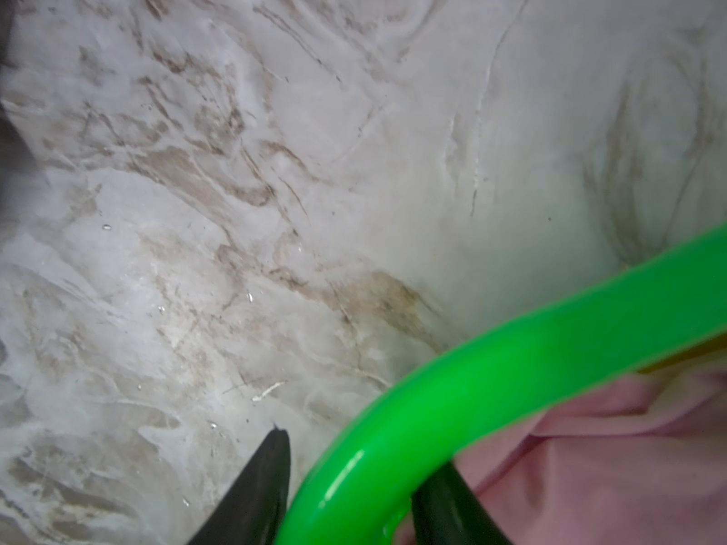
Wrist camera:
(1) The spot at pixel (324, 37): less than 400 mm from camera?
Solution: yes
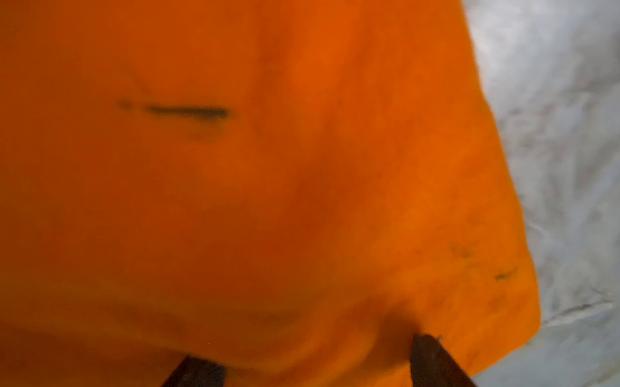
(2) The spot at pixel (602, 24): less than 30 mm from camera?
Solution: no
